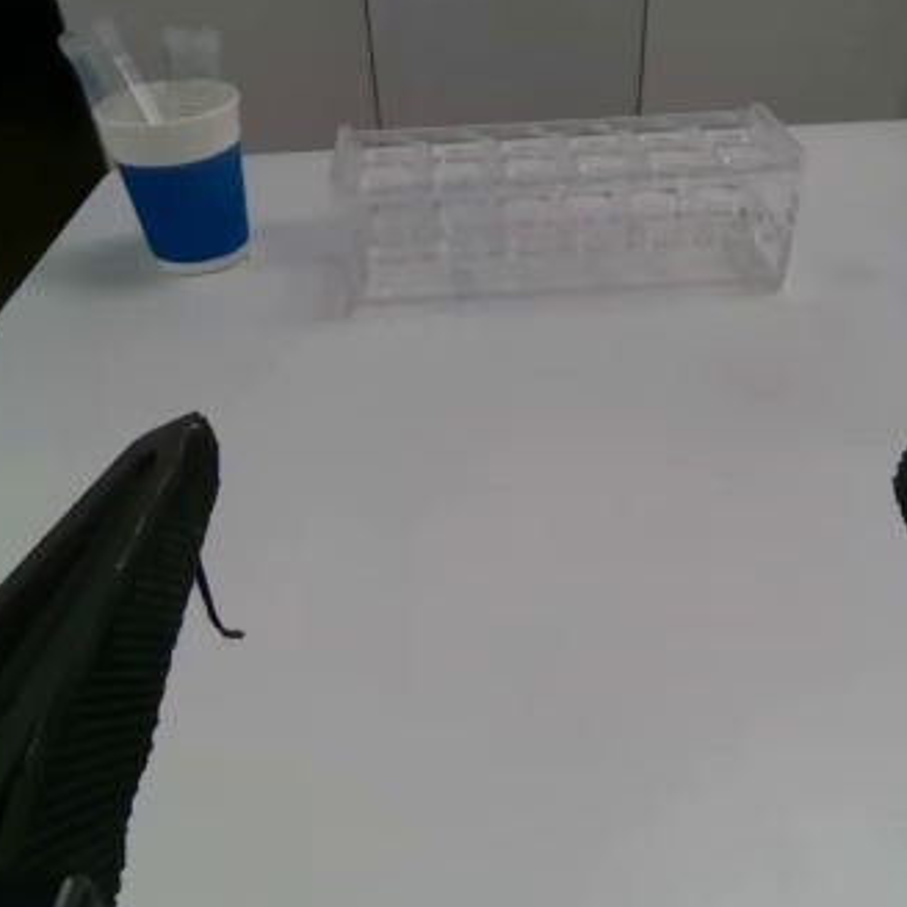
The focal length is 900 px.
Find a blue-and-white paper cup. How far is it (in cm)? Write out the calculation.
Pixel: (178, 156)
Endpoints: (165, 85), (178, 272)
Apparent span = √((178 − 165)² + (272 − 85)²) = 187 px
True span ≈ 10.4 cm
Distance from the camera = focal length × true span ÷ apparent span = 900 × 10.4 ÷ 187 = 50.1 cm
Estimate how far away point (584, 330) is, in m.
0.457
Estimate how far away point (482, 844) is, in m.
0.255
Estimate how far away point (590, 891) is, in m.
0.243
